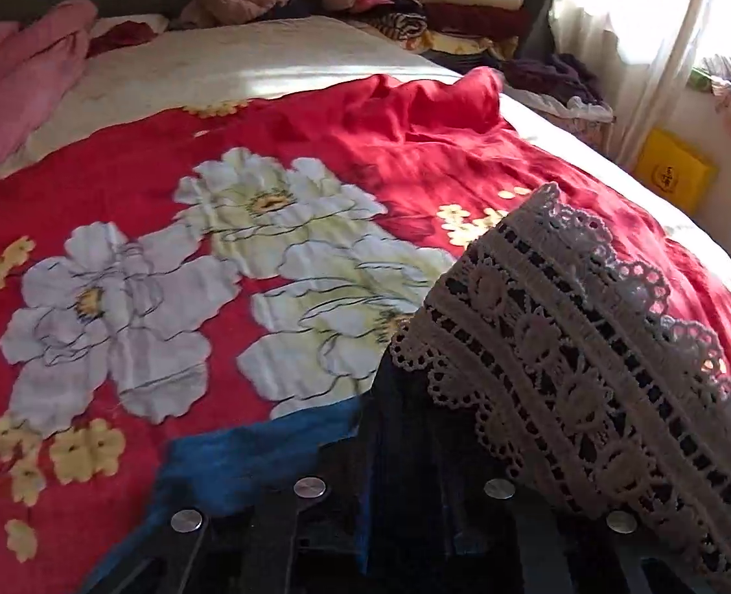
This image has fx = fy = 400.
Q1. What depth would a depth sensor at the camera report for the point at x=577, y=464?
A: 4.8 inches B: 3.0 inches
A1. B: 3.0 inches

Q2. Estimate depth: the red flowered cover at x=95, y=318.
A: 5.2 inches B: 7.6 inches
A2. B: 7.6 inches

Q3. Is the camera more than 60 inches away from the bed at x=283, y=58?
A: No B: Yes
A3. A: No

Q4. please estimate depth for the point at x=86, y=318
A: 12.5 inches B: 7.6 inches
A4. B: 7.6 inches

Q5. which one closer to camera, the point at x=685, y=414 or the point at x=702, y=143?
A: the point at x=702, y=143 B: the point at x=685, y=414
A5. B: the point at x=685, y=414

Q6. The point at x=122, y=402 closer than 3 inches to the lens?
A: Yes B: No
A6. B: No

Q7. Taking the point at x=236, y=387 as the closer one, how much farther is the point at x=276, y=110?
A: 23.3 inches B: 6.5 inches C: 12.3 inches
A7. B: 6.5 inches

